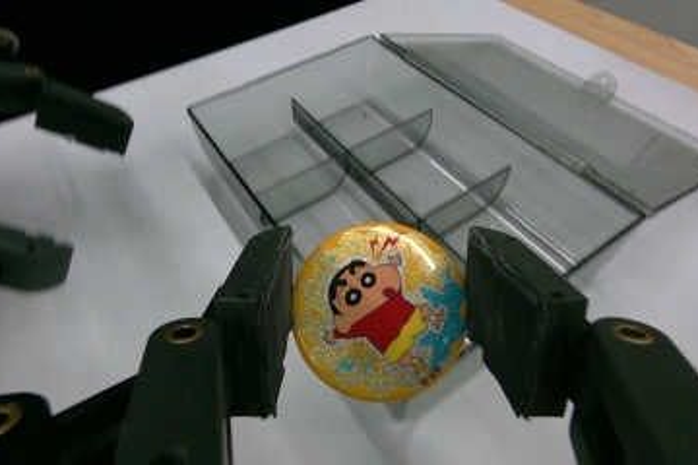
1. To pick up the round cartoon badge, how wide is it across? I need it in millimetres. Tell me briefly.
The width across the round cartoon badge works out to 36 mm.
2. Depth estimate for the round cartoon badge, please. I need it in millimetres. Tell me briefly.
The round cartoon badge appears at a camera distance of 87 mm.
